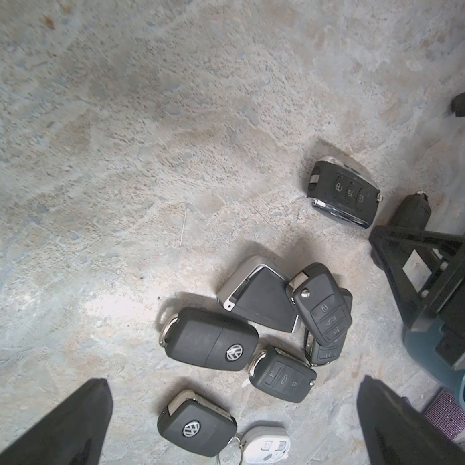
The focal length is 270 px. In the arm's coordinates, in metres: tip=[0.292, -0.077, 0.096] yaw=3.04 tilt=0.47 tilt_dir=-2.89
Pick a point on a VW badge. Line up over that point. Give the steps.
VW badge: pixel (234, 353)
Where the gripper would land: (176, 282)
Gap right in the picture ≈ 0.033 m
Gap up in the picture ≈ -0.050 m
Picture right, in the arm's axes = (cos(yaw), sin(yaw)) = (cos(3.04), sin(3.04)) = (-0.995, 0.101)
Picture up, in the arm's axes = (-sin(yaw), cos(yaw)) = (-0.101, -0.995)
Move = gap right × picture right + gap up × picture up = 0.033 × (-0.995, 0.101) + (-0.050) × (-0.101, -0.995) = (-0.028, 0.053) m
Goal = tip + move = (0.292, -0.077) + (-0.028, 0.053) = (0.264, -0.024) m
Length of the move = √((-0.028)² + 0.053²) = 0.060 m
Already lined up (within 0.02 m)? 0.060 ≥ 0.02, so no
